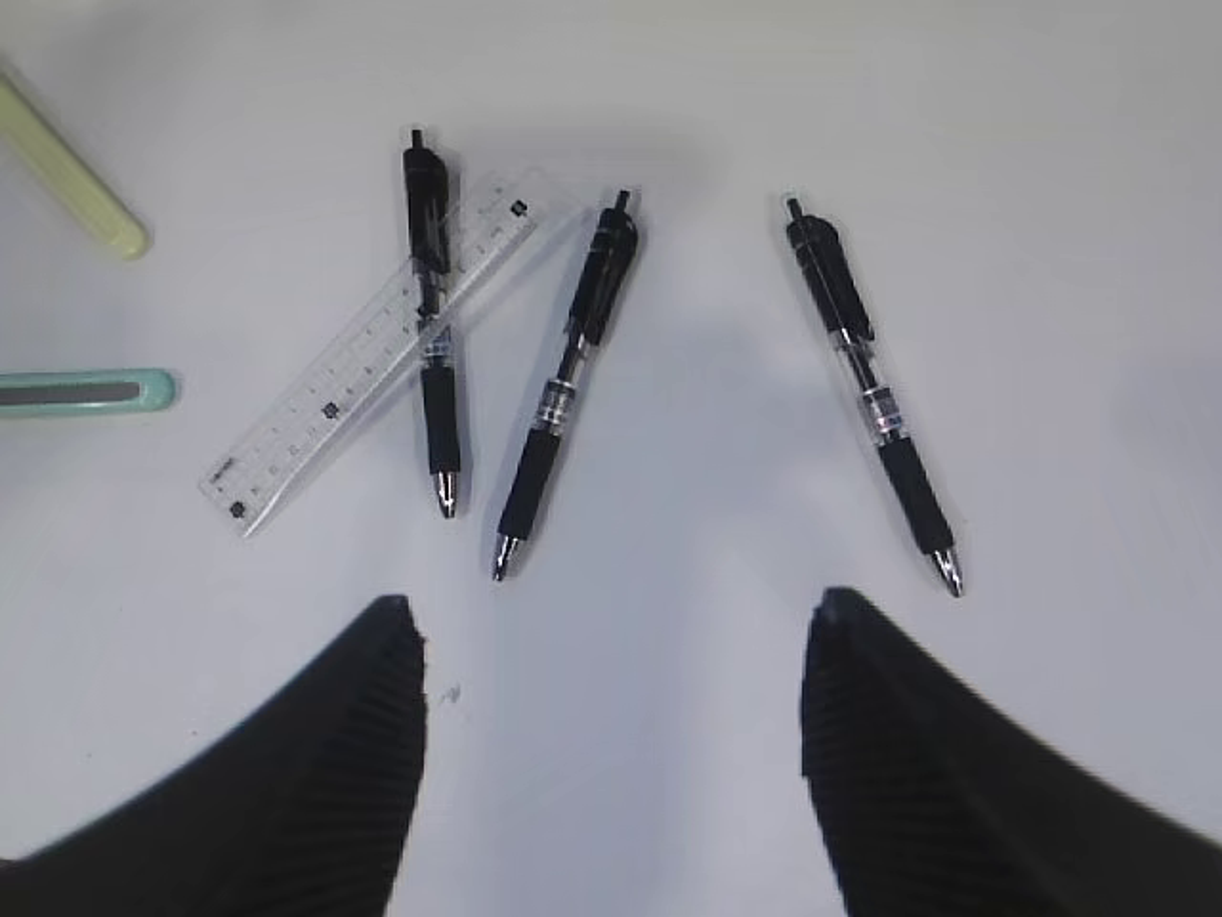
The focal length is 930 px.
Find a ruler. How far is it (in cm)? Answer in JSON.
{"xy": [375, 352], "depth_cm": 34.2}
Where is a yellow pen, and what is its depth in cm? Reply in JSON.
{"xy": [100, 211], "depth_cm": 36.3}
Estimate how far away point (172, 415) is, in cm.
35.5
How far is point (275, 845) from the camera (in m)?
0.070
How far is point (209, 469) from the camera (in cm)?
34.9
